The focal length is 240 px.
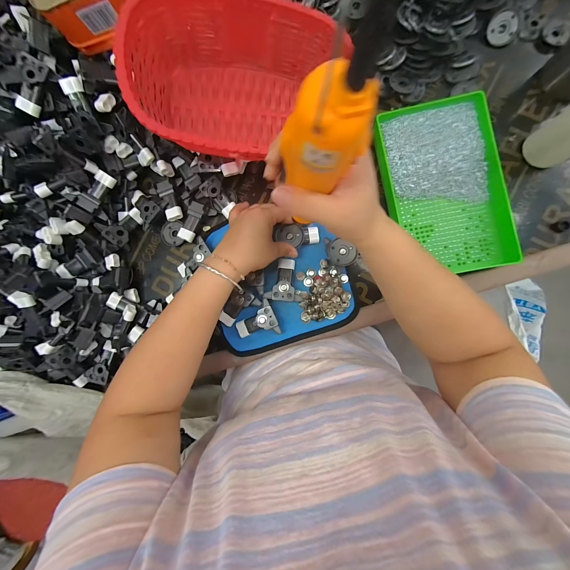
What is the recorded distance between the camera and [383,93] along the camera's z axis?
1.242 ft

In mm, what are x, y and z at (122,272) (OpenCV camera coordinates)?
(-255, -20, 383)

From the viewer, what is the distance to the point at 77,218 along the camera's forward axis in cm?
36.6

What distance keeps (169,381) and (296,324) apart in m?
0.187

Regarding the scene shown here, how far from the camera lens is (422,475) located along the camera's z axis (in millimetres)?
176

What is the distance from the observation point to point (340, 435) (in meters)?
0.219

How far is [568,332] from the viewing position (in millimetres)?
1150

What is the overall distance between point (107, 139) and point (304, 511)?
0.500 metres

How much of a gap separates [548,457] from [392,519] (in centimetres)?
11.5

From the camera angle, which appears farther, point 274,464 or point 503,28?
point 503,28

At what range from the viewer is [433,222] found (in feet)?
1.183

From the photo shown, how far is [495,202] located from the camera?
1.123ft

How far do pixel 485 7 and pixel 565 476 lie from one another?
581 mm

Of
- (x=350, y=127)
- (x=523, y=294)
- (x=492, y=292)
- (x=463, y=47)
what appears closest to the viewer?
(x=350, y=127)

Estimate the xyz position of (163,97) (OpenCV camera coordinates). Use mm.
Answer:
(-159, -247, 322)

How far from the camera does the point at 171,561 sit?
15.9 centimetres

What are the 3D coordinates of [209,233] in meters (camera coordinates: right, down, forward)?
(-0.123, -0.085, 0.401)

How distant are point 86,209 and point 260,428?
392mm

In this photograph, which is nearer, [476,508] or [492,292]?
[476,508]

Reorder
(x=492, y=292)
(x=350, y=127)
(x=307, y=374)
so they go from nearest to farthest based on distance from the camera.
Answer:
(x=350, y=127) → (x=307, y=374) → (x=492, y=292)

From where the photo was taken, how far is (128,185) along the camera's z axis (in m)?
0.390

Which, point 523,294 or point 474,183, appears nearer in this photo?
point 474,183

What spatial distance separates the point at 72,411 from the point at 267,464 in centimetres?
34.8
